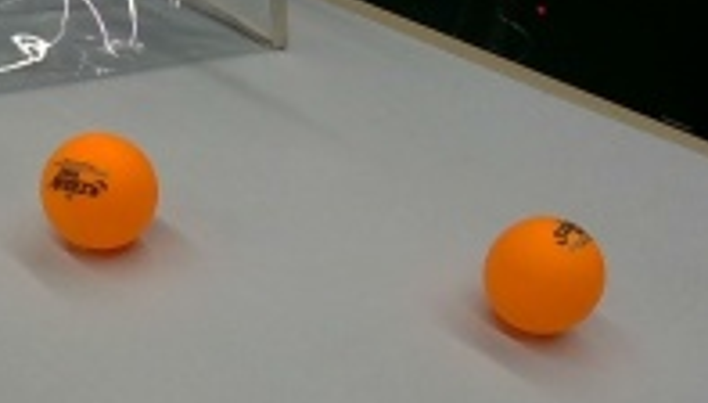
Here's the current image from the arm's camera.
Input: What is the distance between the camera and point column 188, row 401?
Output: ~21.6 centimetres.
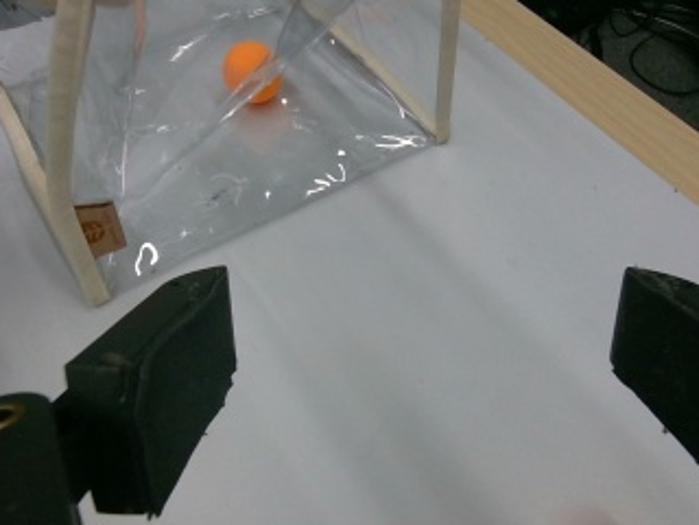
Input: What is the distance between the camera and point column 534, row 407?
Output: ~24.0 centimetres.
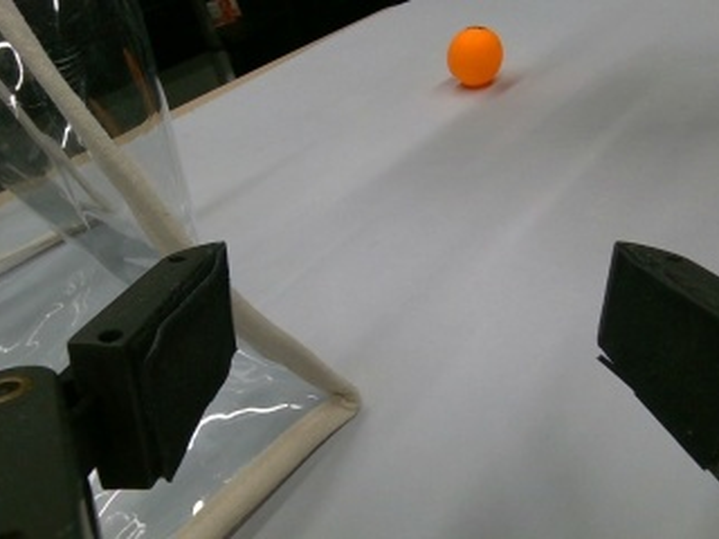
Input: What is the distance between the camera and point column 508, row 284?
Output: ~20.1 centimetres.
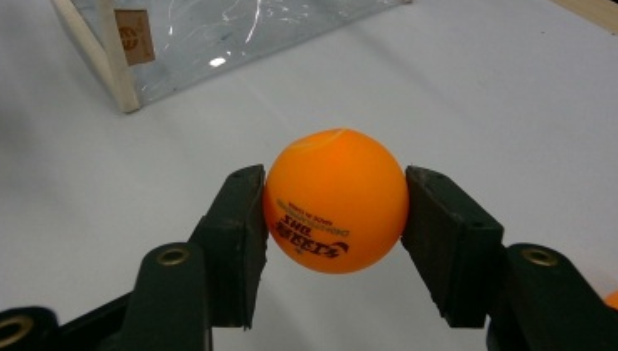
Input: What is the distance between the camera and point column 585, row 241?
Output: ~19.2 centimetres.
